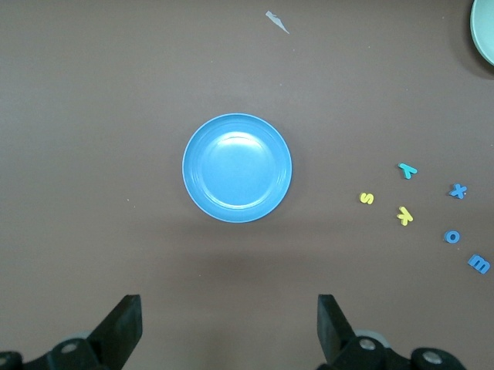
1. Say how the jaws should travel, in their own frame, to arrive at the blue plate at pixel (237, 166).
left by 1.3 centimeters, up by 6.7 centimeters, forward by 39.8 centimeters
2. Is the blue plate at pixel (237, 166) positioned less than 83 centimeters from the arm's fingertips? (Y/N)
Y
